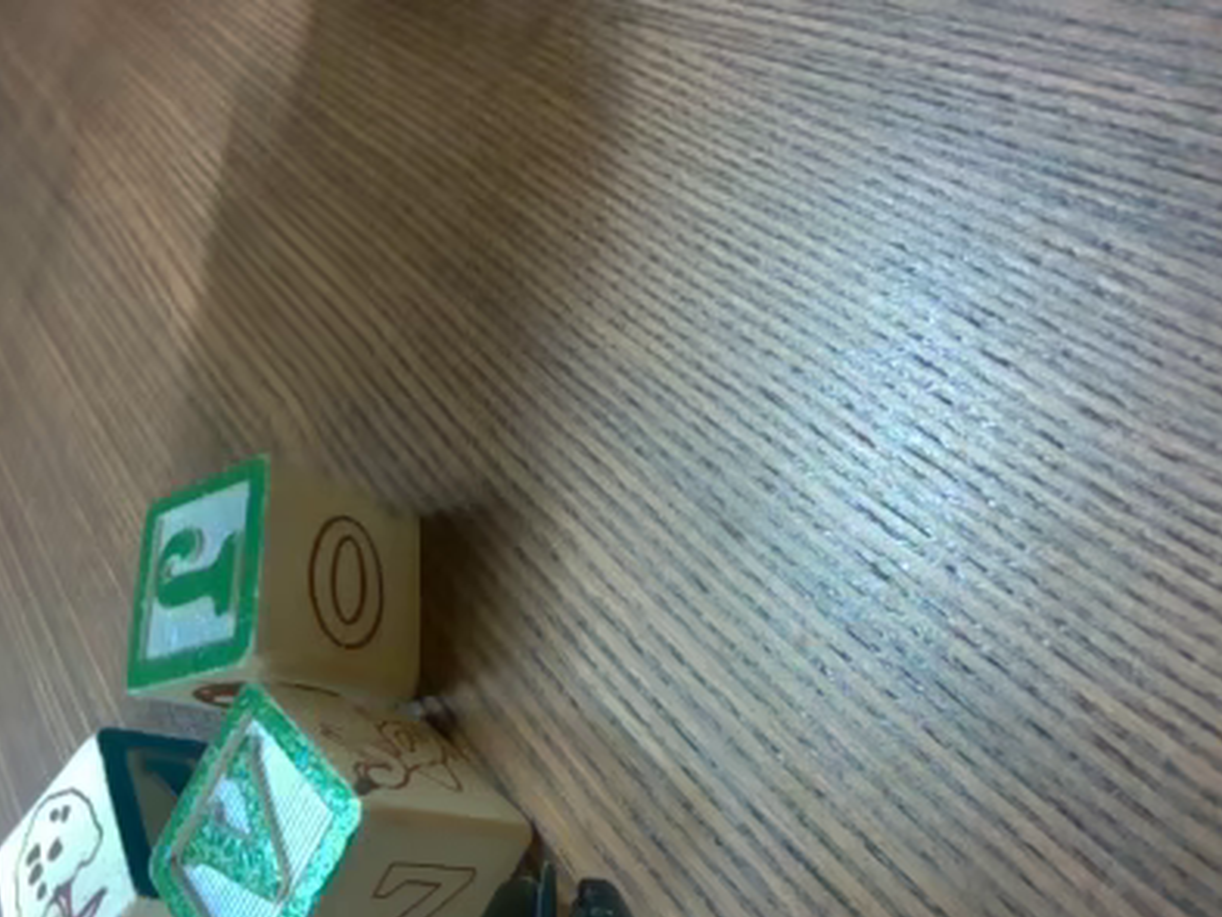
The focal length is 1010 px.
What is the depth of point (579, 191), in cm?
15.6
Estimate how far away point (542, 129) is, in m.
0.17
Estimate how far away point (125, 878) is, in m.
0.13
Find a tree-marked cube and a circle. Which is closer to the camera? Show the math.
Tree-marked cube: pixel (343, 840), depth ~ 10.8 cm
Circle: pixel (343, 564), depth ~ 14.2 cm
Comparison: 10.8 < 14.2
Closer: tree-marked cube
